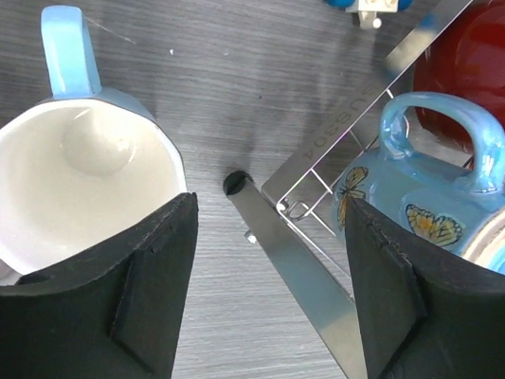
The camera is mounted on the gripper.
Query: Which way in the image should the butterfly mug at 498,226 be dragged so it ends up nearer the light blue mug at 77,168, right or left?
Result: Left
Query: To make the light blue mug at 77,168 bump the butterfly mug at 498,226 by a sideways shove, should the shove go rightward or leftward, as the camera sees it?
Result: Rightward
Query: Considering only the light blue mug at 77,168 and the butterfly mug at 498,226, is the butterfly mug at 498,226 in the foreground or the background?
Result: The foreground
